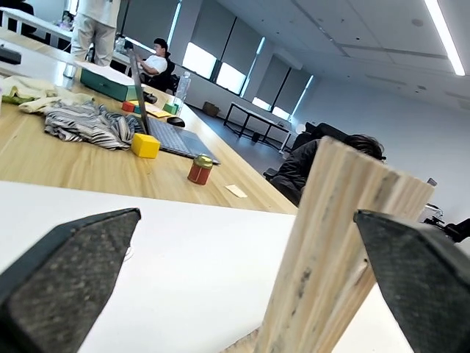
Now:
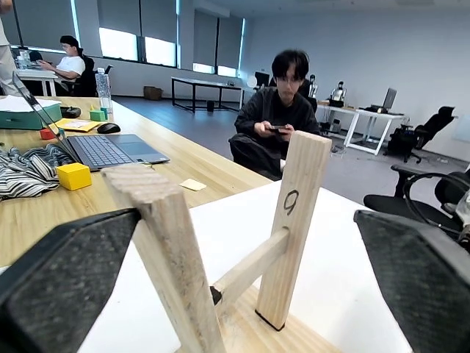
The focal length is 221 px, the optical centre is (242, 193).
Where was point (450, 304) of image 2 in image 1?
on the gripper
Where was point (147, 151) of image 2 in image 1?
[204, 150]
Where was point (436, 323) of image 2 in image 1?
on the gripper
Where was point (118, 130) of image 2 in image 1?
[183, 126]
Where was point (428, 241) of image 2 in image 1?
on the gripper
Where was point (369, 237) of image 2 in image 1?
on the gripper
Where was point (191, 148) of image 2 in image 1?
[239, 161]
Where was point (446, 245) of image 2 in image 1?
on the gripper
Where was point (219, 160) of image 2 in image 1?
[262, 181]
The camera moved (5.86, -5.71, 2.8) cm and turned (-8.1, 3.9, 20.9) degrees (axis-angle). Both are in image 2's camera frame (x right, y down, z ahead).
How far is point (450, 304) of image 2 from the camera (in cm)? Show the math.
Same point in image 1: it moves with the camera, so can't triangulate
Estimated depth ~ 5.0 cm
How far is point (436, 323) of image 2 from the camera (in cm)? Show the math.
Same point in image 1: it moves with the camera, so can't triangulate
Estimated depth ~ 5.3 cm
